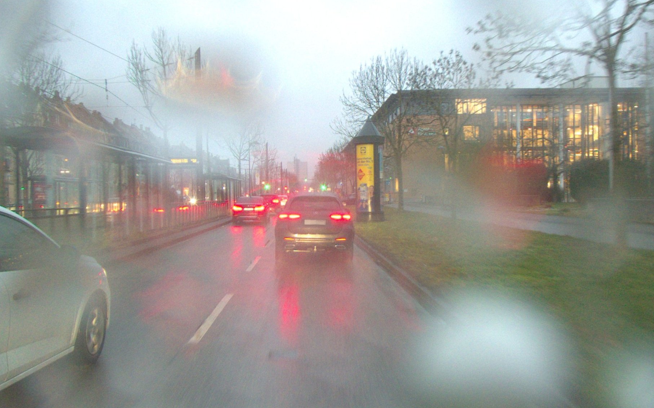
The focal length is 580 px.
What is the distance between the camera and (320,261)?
12.8 meters

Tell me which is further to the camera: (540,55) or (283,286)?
(540,55)

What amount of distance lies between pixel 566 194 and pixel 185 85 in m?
33.3

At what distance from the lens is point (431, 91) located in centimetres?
2417

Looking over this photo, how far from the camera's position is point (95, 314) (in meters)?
4.73

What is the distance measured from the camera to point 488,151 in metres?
58.2

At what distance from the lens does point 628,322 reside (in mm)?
5905

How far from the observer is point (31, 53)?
11.8 m

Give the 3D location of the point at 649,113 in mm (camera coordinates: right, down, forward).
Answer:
(14663, -3915, 26142)

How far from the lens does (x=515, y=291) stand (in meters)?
8.05

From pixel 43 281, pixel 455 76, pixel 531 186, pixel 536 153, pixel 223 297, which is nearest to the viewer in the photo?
pixel 43 281

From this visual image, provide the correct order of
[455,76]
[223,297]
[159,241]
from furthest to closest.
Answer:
[455,76] > [159,241] > [223,297]

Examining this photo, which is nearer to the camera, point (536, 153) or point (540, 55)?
point (540, 55)

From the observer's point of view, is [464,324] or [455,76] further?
[455,76]

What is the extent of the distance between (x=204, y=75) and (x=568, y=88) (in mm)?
15453

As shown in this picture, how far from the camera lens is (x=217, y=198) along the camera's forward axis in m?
38.2

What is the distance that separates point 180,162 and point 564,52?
2190 cm

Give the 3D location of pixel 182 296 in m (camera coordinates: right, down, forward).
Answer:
(-2.21, 1.35, 8.99)

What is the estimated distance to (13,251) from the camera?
404 cm

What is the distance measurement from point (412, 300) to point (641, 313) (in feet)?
10.1

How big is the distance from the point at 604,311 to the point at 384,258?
672 cm

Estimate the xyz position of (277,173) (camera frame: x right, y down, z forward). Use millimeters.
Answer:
(-1087, -643, 12822)

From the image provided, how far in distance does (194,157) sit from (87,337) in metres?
26.4
